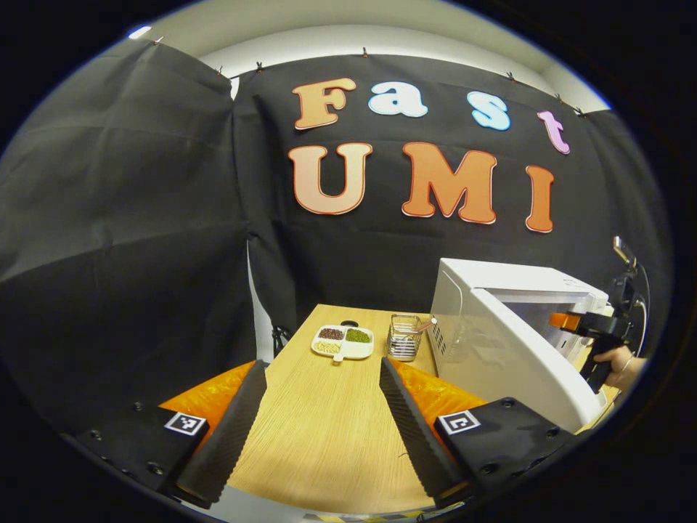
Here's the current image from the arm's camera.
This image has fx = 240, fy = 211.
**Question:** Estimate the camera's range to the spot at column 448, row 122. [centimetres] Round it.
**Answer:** Approx. 70 cm.

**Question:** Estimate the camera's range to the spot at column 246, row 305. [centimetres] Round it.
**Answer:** Approx. 97 cm.

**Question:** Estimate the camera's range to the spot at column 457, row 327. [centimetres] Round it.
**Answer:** Approx. 40 cm.

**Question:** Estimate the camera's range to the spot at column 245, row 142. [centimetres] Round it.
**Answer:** Approx. 87 cm.

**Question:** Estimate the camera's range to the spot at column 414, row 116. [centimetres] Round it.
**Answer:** Approx. 72 cm.

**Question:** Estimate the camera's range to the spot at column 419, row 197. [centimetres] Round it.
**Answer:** Approx. 78 cm.

